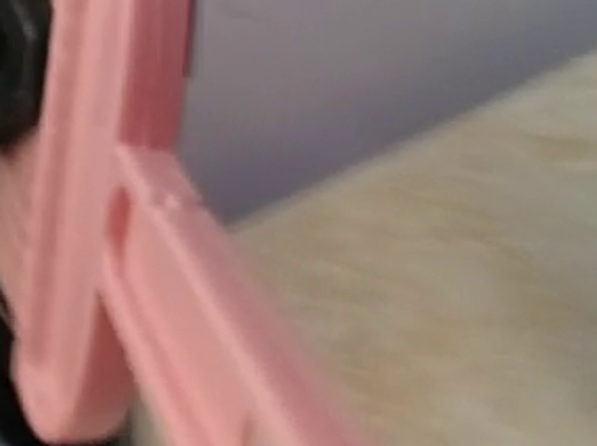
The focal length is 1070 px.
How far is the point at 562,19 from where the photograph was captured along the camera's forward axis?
31.13 inches

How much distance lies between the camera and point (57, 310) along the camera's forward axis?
17.8 cm

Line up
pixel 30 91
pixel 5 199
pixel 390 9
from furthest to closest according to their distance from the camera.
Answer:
pixel 390 9
pixel 5 199
pixel 30 91

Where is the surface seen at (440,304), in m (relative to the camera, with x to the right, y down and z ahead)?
(0.079, 0.045, 0.594)

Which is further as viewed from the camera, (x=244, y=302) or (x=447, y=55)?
(x=447, y=55)

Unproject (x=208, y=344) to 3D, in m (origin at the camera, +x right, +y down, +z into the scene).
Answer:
(-0.009, 0.013, 0.111)

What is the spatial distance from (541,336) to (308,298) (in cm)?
16.1

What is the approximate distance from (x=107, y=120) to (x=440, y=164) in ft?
1.894

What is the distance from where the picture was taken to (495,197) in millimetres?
657

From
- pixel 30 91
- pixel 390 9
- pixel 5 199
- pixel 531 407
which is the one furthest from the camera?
pixel 390 9

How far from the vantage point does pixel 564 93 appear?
28.29 inches

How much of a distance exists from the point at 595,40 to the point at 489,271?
28.9 cm

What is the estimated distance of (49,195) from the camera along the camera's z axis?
7.11 inches

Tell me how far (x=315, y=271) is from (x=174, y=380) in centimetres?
55.0

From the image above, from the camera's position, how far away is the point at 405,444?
20.41 inches

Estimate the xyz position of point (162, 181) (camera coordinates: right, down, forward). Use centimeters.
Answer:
(-1.7, -0.5, 13.5)

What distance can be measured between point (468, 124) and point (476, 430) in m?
0.288

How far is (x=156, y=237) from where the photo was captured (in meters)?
0.129

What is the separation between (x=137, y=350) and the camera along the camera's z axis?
0.435 ft

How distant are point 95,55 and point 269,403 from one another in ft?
0.262

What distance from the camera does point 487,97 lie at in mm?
809

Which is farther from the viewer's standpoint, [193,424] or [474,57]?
[474,57]
